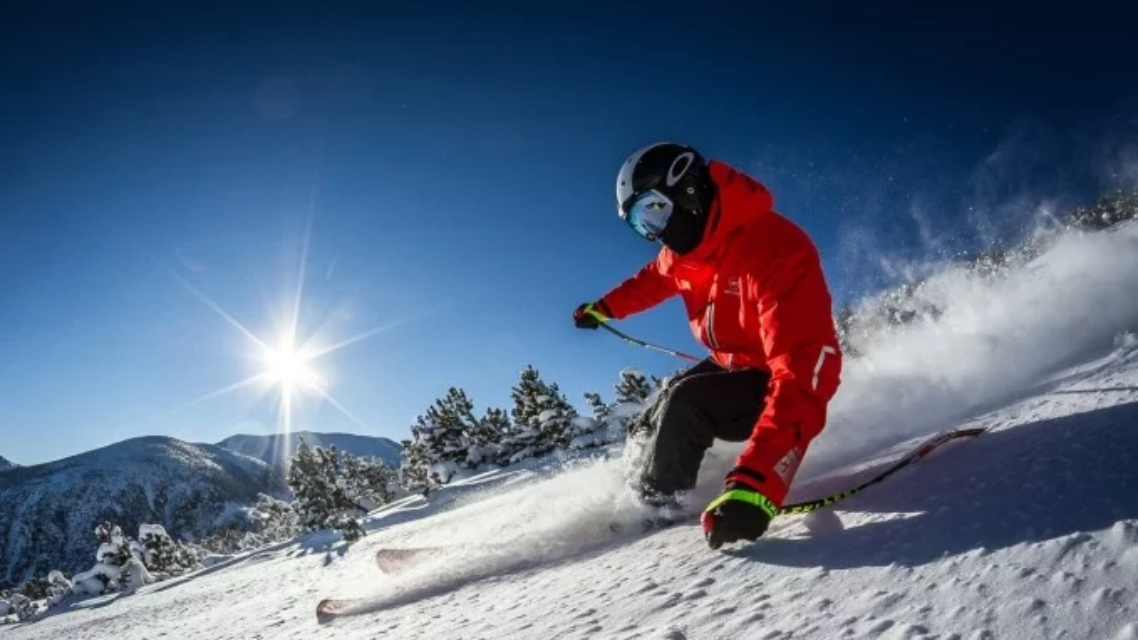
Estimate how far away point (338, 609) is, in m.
4.172
